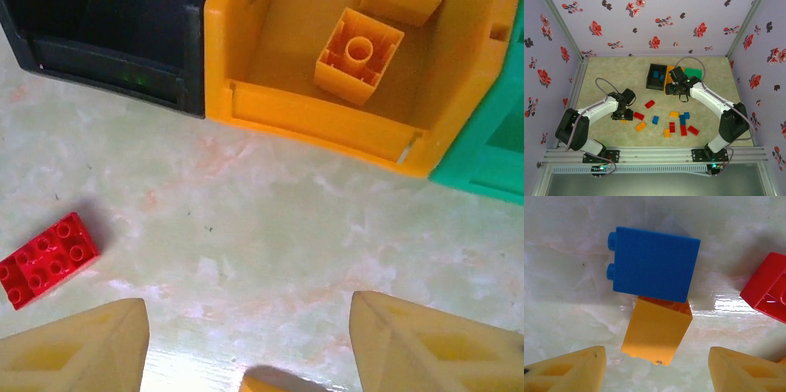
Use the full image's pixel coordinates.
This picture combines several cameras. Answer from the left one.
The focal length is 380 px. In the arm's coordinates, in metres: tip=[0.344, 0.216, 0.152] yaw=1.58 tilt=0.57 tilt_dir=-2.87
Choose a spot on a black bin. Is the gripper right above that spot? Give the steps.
Black bin: pixel (102, 57)
Spot straight below the gripper: (284, 249)
Offset right in the image: about -0.091 m
Offset up in the image: about 0.109 m
Image right, in the arm's axes = (cos(yaw), sin(yaw)) = (cos(1.58), sin(1.58)) = (-0.009, 1.000)
Image up, in the arm's axes = (-sin(yaw), cos(yaw)) = (-1.000, -0.009)
Move = offset right * image right + offset up * image up = -0.091 * (-0.009, 1.000) + 0.109 * (-1.000, -0.009) = (-0.108, -0.092) m
Target = tip + move = (0.344, 0.216) + (-0.108, -0.092) = (0.236, 0.124) m
Length of the move = sqrt((-0.108)^2 + (-0.092)^2) = 0.142 m
Lined up (within 0.02 m)? 0.142 >= 0.02, so no
